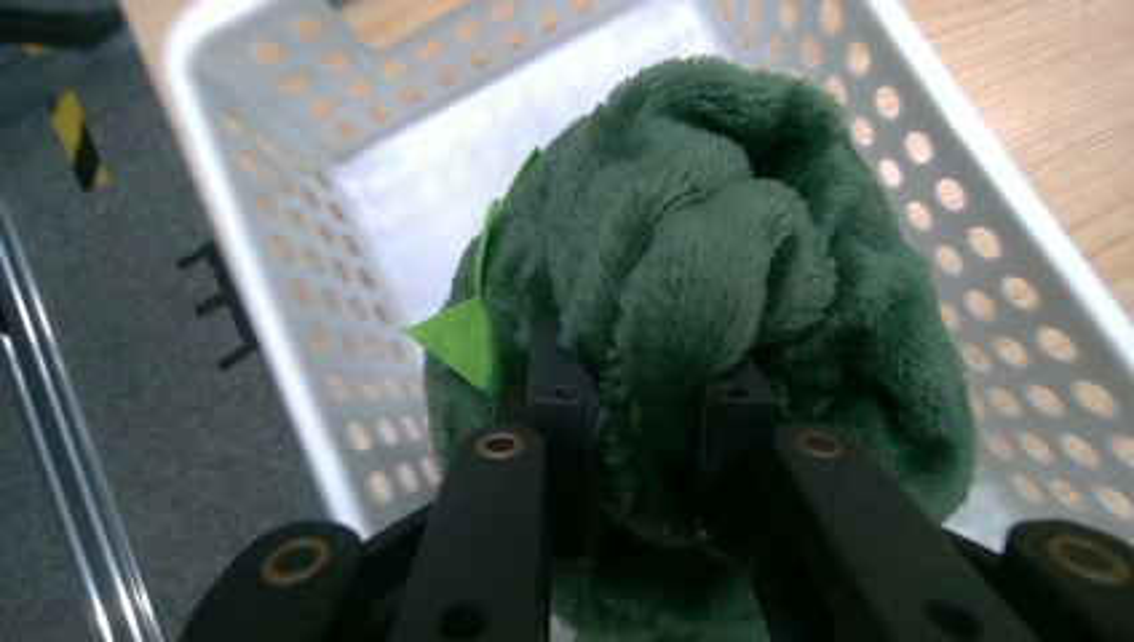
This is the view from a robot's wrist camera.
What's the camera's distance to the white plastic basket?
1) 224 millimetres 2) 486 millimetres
1)
